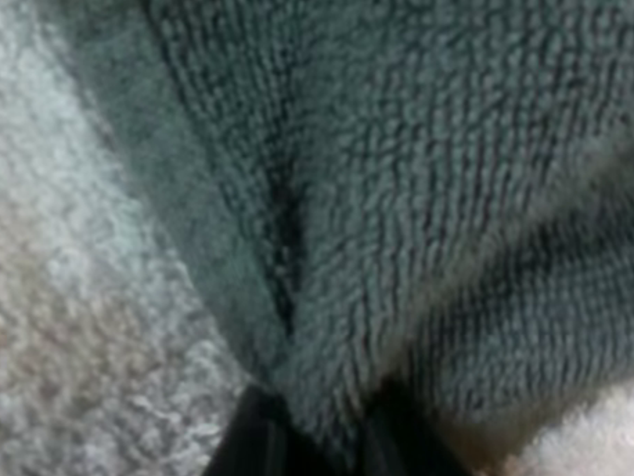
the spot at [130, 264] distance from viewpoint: 9.8 cm
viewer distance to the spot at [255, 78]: 9.6 cm
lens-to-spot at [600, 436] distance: 12.6 cm
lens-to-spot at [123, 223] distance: 9.7 cm
